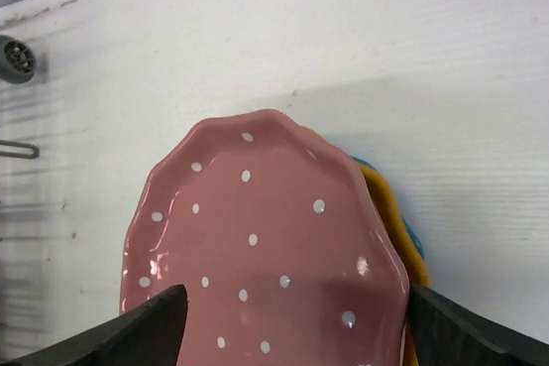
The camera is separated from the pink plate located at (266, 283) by 0.185 m.
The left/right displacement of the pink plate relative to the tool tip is 0.014 m to the left.
